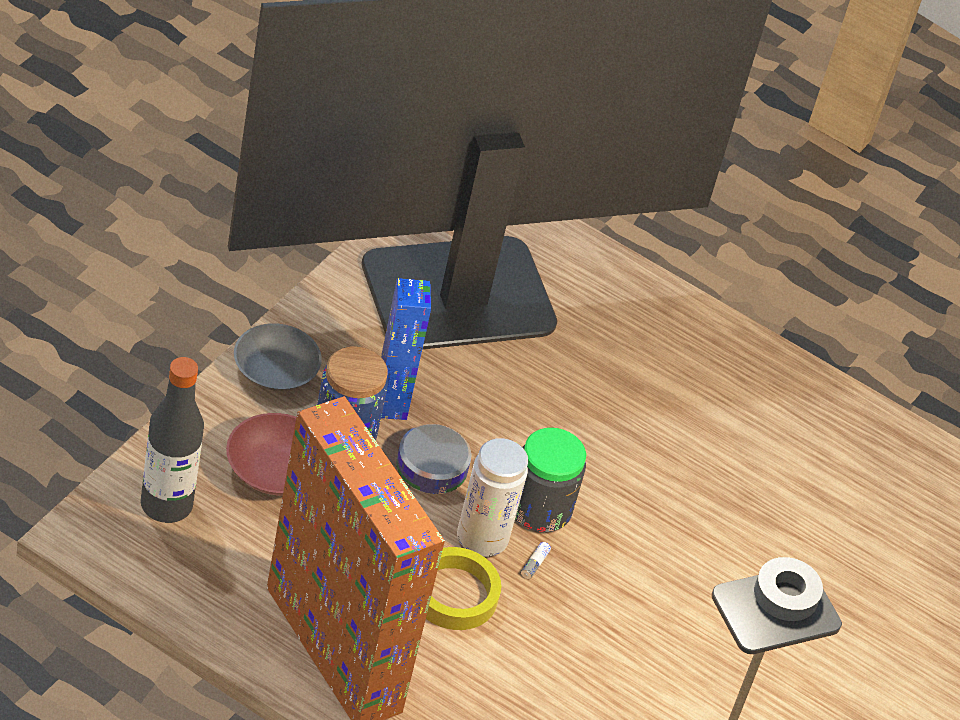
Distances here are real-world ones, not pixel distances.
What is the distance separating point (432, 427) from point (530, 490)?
6.24 inches

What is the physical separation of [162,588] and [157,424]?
7.36 inches

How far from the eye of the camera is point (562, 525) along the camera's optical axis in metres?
3.268

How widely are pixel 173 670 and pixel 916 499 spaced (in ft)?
4.062

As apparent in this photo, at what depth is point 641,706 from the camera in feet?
10.247

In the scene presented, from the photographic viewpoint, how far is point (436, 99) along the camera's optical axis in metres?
3.230

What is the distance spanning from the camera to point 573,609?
3.200 m

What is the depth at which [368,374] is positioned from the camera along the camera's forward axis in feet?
10.618

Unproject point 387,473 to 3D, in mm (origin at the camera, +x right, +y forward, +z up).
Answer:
(-95, 2892, -117)

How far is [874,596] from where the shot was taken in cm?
328.6

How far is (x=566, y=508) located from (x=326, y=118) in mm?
526

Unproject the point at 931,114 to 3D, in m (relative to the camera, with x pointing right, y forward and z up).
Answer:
(0.840, 5.235, 0.457)

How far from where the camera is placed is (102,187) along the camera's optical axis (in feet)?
15.592

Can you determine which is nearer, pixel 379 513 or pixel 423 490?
pixel 379 513

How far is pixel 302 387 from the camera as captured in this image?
3.361 m

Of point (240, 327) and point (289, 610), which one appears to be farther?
point (240, 327)

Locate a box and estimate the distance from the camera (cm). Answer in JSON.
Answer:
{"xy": [353, 561], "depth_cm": 291.6}

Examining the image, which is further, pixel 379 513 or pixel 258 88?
pixel 258 88
